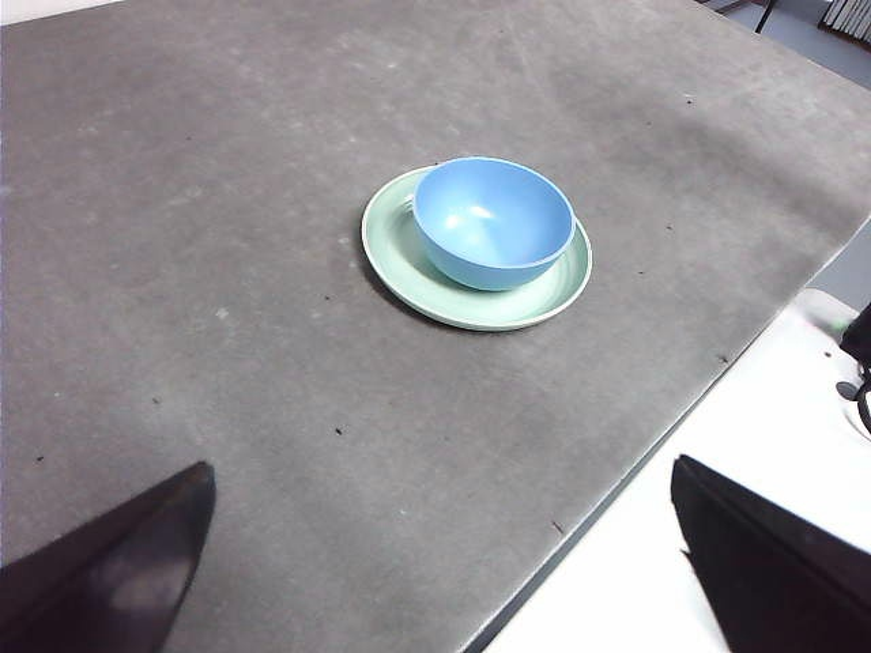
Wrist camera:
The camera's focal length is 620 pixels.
gripper lateral delta to the plate near <396, 257>: 4.3 centimetres to the left.
estimated depth of the plate near <396, 257>: 52.3 centimetres.
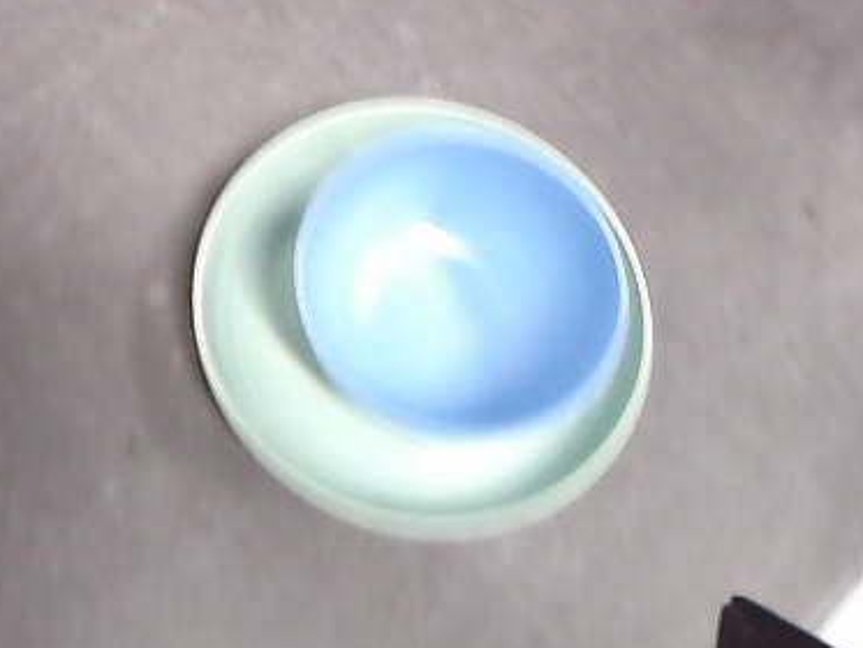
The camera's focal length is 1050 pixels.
gripper lateral delta to the plate near <246, 345>: 3.9 centimetres to the left.
estimated depth of the bowl near <459, 283>: 46.9 centimetres.
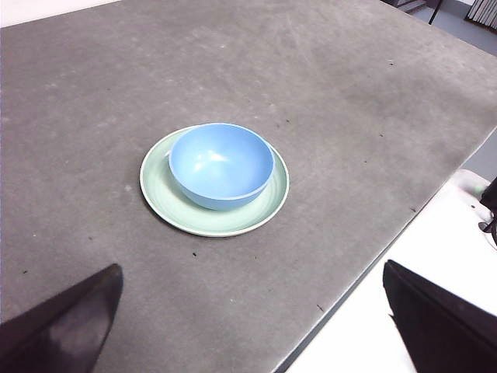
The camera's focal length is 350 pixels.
gripper lateral delta to the bowl near <221, 164>: 4.9 centimetres to the left.
estimated depth of the bowl near <221, 164>: 51.2 centimetres.
